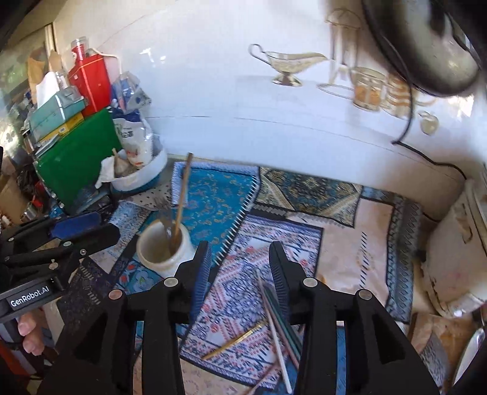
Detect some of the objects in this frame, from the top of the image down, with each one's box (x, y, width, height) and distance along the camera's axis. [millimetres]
- plastic bag: [112, 72, 40, 43], 305 mm
- plastic bag: [109, 108, 44, 61], 367 mm
- white plastic container: [111, 135, 56, 57], 394 mm
- wooden spoon: [169, 153, 24, 102], 293 mm
- metal fork: [154, 196, 19, 43], 450 mm
- white plastic container: [136, 220, 59, 58], 298 mm

